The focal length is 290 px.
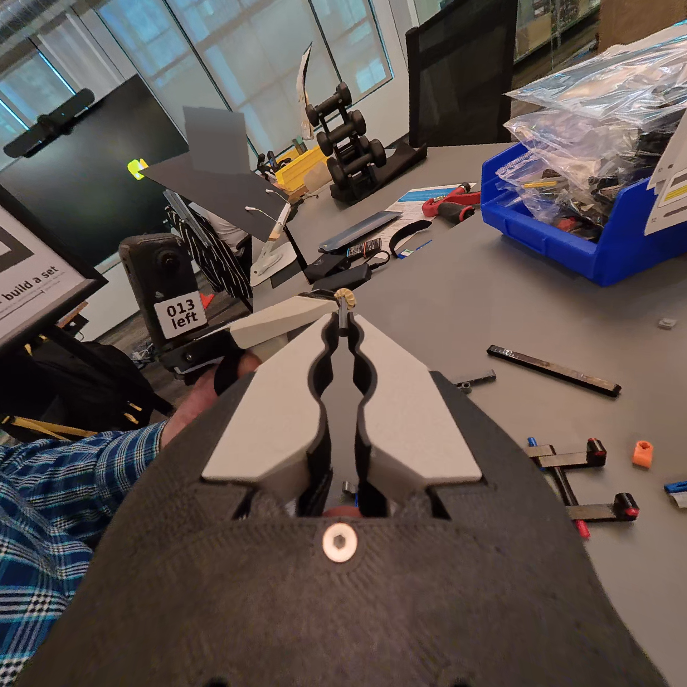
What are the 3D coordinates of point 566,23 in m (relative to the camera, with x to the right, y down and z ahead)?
(2.889, -4.142, 3.726)

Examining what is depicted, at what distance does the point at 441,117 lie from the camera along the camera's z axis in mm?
986

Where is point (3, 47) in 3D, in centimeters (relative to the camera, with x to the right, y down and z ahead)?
(-321.8, -280.5, 273.0)

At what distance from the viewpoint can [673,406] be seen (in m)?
0.198

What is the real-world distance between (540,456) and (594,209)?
25.1 cm

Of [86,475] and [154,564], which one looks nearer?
[154,564]

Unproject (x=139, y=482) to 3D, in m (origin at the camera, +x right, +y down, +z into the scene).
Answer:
(-0.044, 0.030, 0.062)

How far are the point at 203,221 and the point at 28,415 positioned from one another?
1416 millimetres

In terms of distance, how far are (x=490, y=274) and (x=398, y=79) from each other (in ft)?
17.539

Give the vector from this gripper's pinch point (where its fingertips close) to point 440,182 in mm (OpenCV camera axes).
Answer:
(249, -399, 588)

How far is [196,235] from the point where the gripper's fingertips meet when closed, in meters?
1.729

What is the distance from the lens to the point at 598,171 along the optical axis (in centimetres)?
27.2

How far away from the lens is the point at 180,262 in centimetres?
23.2

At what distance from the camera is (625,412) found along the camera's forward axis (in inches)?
8.20

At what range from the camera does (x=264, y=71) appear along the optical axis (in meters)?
3.769

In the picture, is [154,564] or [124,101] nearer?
[154,564]

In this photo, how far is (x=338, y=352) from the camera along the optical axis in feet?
1.377

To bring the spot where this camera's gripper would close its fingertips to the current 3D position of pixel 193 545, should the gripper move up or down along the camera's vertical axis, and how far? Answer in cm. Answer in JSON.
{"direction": "down", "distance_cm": 4.9}

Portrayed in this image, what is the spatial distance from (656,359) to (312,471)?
0.292m

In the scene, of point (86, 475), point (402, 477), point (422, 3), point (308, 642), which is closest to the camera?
point (308, 642)

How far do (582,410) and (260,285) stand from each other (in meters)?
0.793

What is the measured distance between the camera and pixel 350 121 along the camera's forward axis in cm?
90.9

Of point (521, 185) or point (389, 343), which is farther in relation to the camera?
point (521, 185)

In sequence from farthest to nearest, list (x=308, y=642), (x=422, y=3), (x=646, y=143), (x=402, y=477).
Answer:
(x=422, y=3) > (x=646, y=143) > (x=402, y=477) > (x=308, y=642)

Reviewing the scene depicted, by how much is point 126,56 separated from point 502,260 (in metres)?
5.132

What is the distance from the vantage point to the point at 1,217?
0.452m

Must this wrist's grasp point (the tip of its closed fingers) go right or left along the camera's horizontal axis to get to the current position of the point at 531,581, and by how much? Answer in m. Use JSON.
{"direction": "right", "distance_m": 0.029}
